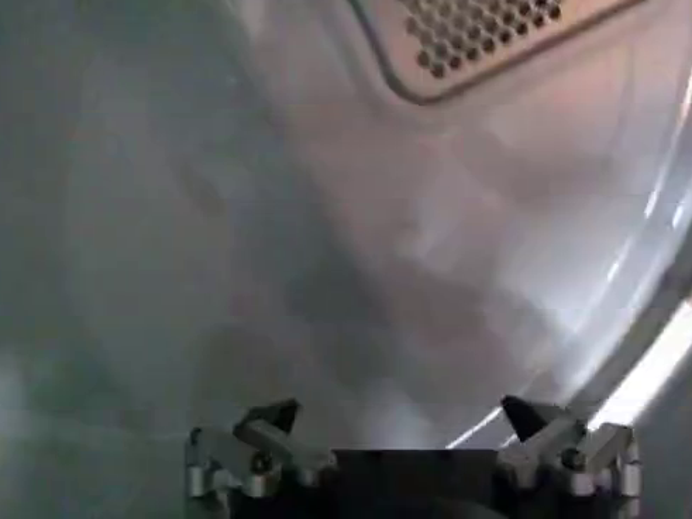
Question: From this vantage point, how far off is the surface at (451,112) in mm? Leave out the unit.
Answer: 228

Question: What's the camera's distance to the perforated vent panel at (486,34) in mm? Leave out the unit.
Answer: 216

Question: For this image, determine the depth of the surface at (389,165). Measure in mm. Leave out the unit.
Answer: 232

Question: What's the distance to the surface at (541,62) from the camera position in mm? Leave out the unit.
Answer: 226

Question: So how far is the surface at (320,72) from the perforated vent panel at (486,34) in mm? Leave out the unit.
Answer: 81

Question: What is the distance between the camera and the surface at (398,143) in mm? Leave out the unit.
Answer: 229

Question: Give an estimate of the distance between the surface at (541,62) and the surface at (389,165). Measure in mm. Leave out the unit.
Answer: 91

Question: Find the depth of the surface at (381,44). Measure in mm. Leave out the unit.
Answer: 211

